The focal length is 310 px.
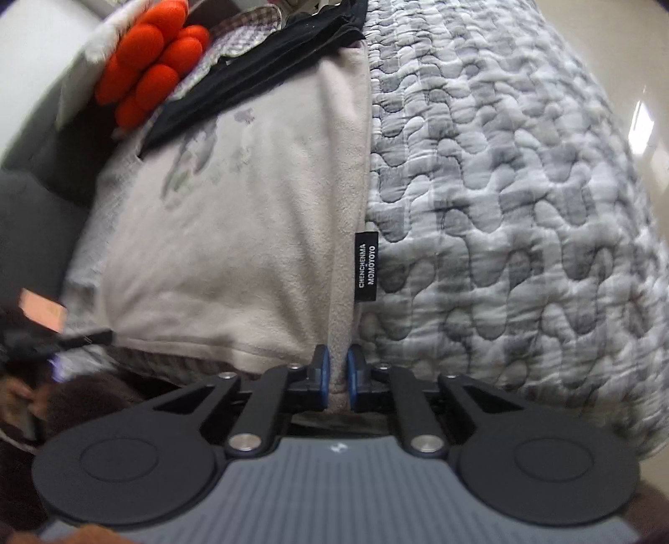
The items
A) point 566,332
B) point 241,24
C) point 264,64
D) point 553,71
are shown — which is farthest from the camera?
point 241,24

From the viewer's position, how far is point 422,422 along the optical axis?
0.213 ft

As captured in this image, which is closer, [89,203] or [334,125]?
[334,125]

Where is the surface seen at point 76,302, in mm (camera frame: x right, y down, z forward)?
(-551, 52, 486)

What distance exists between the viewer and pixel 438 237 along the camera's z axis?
0.488 feet

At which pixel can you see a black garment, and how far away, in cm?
[268, 59], 30.8 cm

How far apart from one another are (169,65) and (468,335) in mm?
876

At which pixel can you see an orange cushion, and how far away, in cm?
[151, 75], 56.6 cm

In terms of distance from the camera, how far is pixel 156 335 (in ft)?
0.855

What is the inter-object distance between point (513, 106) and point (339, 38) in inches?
7.10

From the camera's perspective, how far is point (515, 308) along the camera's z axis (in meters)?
0.126

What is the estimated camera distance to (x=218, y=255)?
0.229m

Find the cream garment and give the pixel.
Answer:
(234,251)

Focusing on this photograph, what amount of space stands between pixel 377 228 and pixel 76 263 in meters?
0.809

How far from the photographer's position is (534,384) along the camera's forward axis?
118 millimetres

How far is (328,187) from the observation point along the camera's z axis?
0.189m

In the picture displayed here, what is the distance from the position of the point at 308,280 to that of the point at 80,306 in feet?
1.883

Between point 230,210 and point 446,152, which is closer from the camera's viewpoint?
point 446,152

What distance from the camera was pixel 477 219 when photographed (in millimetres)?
142

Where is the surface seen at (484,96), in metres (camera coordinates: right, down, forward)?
(0.097, -0.119, 0.161)

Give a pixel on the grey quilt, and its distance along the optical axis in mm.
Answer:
(502, 209), 137 mm

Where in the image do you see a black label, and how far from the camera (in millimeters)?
[366, 267], 159 millimeters
